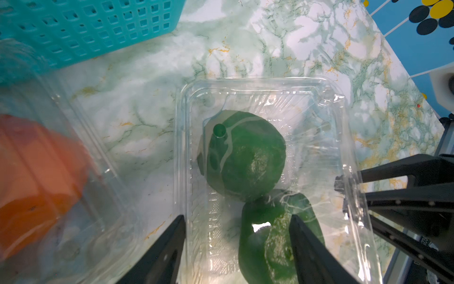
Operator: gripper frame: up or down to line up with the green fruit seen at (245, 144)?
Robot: up
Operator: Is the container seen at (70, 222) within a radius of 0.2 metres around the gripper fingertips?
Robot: yep
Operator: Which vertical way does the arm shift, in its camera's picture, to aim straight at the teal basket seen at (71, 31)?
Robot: up
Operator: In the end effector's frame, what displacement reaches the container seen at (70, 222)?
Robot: 0.128 metres left, 0.026 metres down, 0.019 metres forward
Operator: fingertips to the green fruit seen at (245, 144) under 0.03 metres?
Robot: nope
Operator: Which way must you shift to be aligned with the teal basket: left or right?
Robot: left
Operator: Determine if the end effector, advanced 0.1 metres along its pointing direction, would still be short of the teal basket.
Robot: nope
